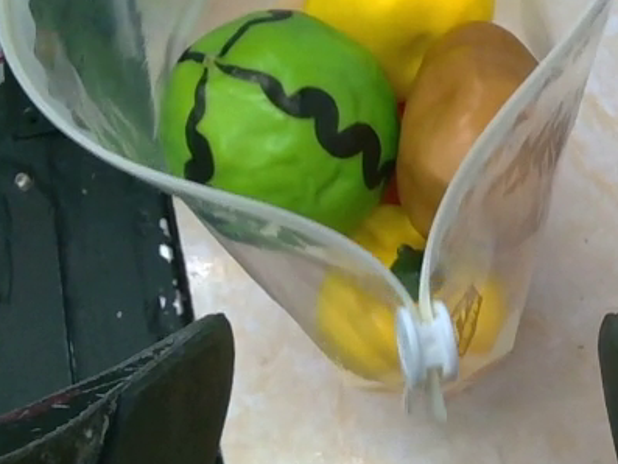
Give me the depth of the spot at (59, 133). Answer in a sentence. The spot at (59, 133) appears at a camera distance of 449 mm.
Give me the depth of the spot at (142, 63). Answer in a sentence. The spot at (142, 63) appears at a camera distance of 218 mm.
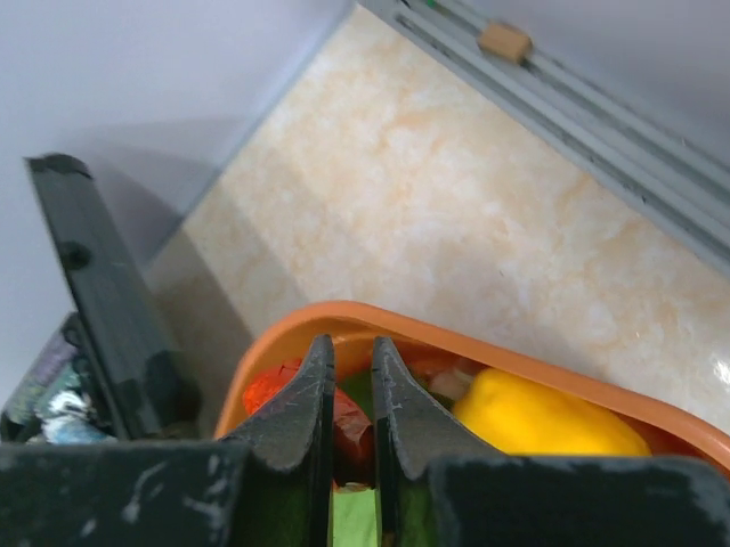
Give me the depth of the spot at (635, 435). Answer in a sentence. The spot at (635, 435) appears at a camera distance of 221 mm.
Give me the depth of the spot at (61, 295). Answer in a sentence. The spot at (61, 295) appears at a camera distance of 618 mm.
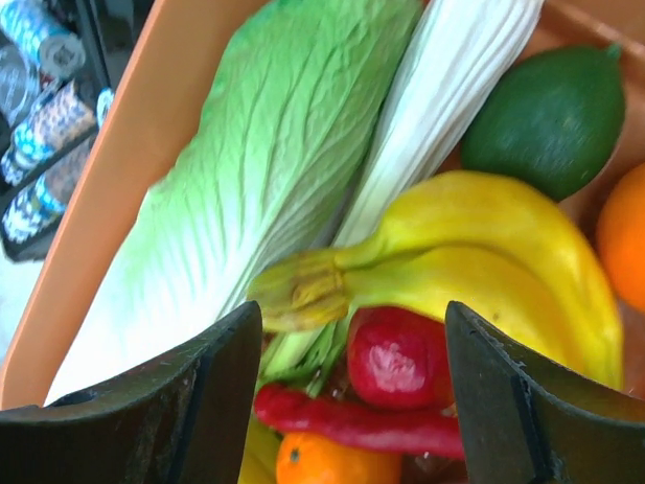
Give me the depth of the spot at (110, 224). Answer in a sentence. The spot at (110, 224) appears at a camera distance of 230 mm.
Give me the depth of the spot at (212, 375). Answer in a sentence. The spot at (212, 375) appears at a camera distance of 99 mm.
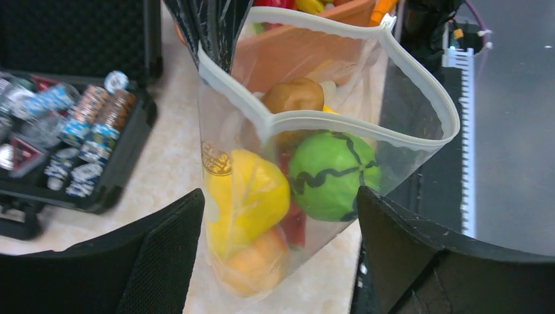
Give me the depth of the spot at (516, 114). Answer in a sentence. The spot at (516, 114) appears at a camera distance of 411 mm.
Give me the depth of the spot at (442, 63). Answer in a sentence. The spot at (442, 63) appears at a camera distance of 466 mm.
